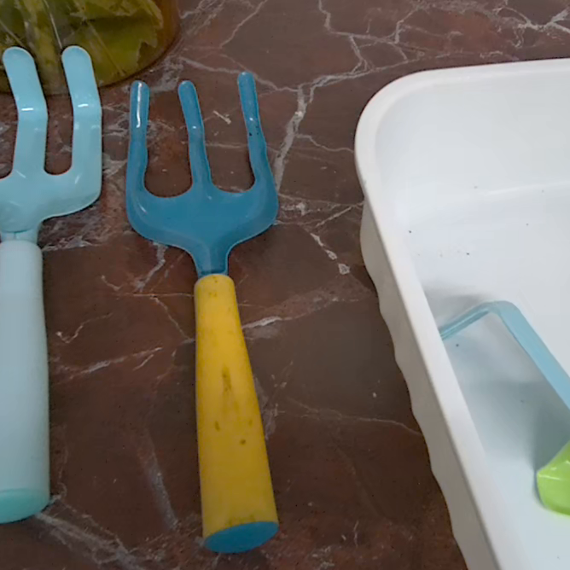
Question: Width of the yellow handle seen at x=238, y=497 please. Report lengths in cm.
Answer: The physical width of the yellow handle seen at x=238, y=497 comes out to 2.3 cm.

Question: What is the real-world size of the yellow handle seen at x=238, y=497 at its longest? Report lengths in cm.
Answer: Based on the photo, the length of the yellow handle seen at x=238, y=497 is estimated at 10.1 cm.

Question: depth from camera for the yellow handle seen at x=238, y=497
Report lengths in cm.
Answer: Relative to the camera, the yellow handle seen at x=238, y=497 sits at a depth of 19.3 cm.

